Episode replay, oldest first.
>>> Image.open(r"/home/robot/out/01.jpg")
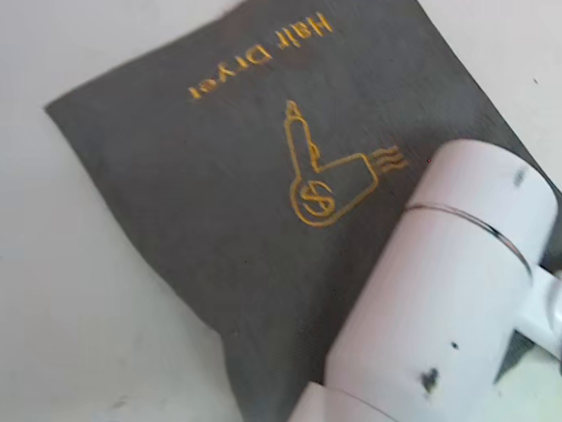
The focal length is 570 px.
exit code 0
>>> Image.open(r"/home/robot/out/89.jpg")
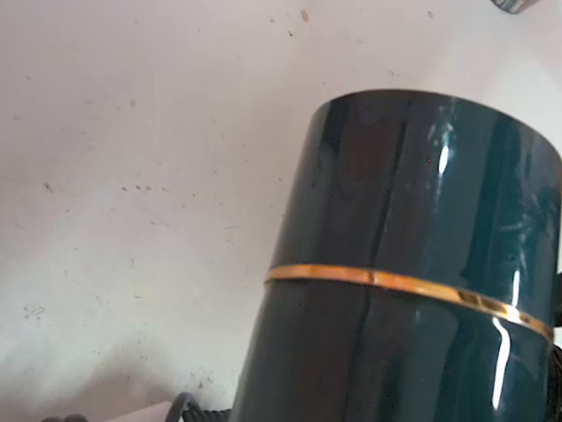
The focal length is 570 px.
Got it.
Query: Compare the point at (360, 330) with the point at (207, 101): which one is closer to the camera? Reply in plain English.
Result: The nearer one is the point at (360, 330).
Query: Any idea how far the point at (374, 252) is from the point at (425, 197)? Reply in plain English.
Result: Around 0.014 meters, point to point.
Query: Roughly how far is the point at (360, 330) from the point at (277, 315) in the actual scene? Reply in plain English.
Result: Around 0.019 meters, point to point.
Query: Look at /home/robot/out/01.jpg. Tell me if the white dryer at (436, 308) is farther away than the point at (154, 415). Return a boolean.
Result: False
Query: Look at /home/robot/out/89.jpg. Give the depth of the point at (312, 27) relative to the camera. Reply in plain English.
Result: 0.384 meters or so.
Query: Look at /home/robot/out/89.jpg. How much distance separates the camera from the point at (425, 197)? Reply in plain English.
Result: 0.109 meters or so.
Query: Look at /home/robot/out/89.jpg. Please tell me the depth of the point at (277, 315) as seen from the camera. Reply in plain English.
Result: Somewhere near 0.118 meters.
